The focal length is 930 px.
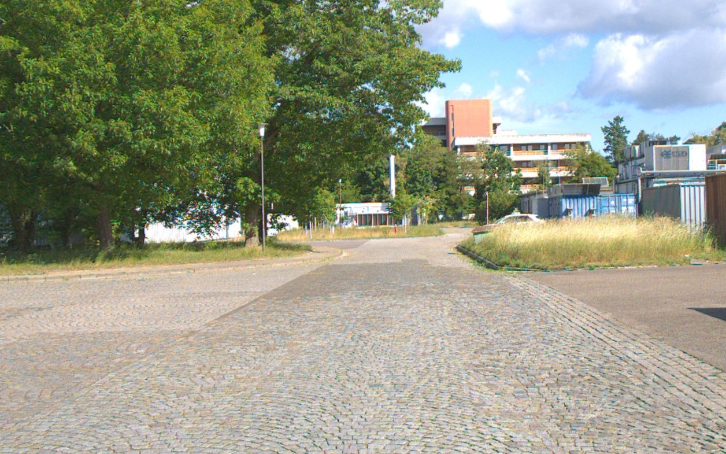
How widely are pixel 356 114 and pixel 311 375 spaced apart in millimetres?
32597

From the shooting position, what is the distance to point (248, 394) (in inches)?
331

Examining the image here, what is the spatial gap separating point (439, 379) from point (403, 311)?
6.75 meters

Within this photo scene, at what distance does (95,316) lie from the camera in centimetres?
1651

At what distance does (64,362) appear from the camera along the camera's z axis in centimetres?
1077

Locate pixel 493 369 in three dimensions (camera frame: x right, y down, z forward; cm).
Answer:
(135, 140, 957)

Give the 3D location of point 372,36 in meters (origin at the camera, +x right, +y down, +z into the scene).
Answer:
(0.45, -8.33, 42.76)

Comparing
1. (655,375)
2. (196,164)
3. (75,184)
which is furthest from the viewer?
(75,184)

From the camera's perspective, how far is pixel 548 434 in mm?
6763

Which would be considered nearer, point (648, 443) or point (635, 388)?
point (648, 443)

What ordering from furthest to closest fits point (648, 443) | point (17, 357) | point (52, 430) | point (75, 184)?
point (75, 184) → point (17, 357) → point (52, 430) → point (648, 443)

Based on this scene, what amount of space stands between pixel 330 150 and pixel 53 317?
28.3 meters

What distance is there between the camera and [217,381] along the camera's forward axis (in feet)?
30.3

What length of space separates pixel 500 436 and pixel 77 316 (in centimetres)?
1156

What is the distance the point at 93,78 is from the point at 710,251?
62.5ft

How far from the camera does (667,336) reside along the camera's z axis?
11.8 m

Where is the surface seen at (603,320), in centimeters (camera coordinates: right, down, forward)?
(363, 134, 1392)

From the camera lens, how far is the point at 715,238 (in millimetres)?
28482

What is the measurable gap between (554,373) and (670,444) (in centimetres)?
288

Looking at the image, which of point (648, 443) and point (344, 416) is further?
point (344, 416)

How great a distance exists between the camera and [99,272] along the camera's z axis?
31.2m

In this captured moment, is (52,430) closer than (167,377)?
Yes

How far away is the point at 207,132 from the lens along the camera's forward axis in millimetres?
30942
